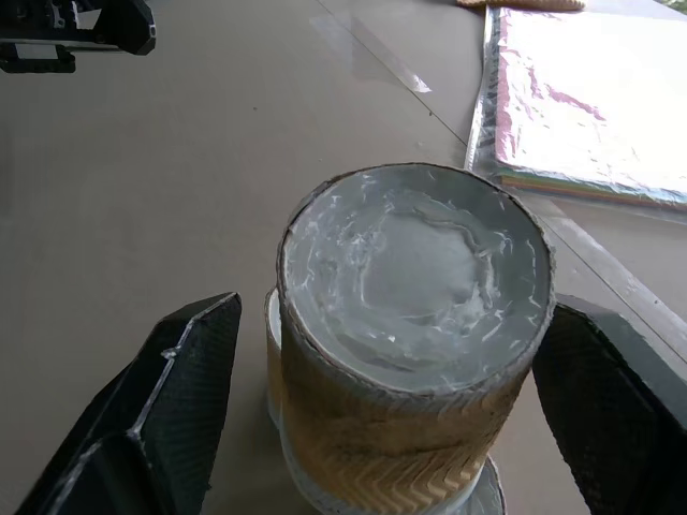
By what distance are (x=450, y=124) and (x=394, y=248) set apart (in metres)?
0.302

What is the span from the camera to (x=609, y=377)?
6.7 centimetres

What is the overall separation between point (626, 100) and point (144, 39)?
1.168 ft

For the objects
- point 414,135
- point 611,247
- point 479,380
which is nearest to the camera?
point 479,380

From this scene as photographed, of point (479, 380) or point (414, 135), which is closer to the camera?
point (479, 380)

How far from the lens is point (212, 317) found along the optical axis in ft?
0.269

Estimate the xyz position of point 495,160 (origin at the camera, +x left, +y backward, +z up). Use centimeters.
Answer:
(-11.3, -30.5, 7.0)

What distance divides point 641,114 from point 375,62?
8.95 inches

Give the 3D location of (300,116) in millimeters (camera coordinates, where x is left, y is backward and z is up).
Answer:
(32, -355, 118)

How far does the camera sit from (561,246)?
0.279 metres

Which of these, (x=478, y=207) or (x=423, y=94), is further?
(x=423, y=94)

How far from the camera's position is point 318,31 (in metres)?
0.439

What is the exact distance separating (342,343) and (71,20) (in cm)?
23.8

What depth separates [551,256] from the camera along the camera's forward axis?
76mm

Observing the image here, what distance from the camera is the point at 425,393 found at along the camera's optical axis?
6.0cm

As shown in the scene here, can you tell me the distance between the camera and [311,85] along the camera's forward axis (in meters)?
0.382

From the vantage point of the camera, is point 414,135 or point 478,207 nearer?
point 478,207

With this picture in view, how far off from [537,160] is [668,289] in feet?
0.380

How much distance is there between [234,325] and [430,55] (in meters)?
0.395

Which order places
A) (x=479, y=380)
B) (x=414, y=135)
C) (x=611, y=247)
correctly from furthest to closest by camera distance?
1. (x=414, y=135)
2. (x=611, y=247)
3. (x=479, y=380)

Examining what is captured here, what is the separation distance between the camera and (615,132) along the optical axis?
31.9 centimetres

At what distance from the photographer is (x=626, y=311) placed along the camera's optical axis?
0.820 feet

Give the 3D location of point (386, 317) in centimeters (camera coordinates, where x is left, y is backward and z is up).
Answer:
(-0.8, -6.9, -1.0)
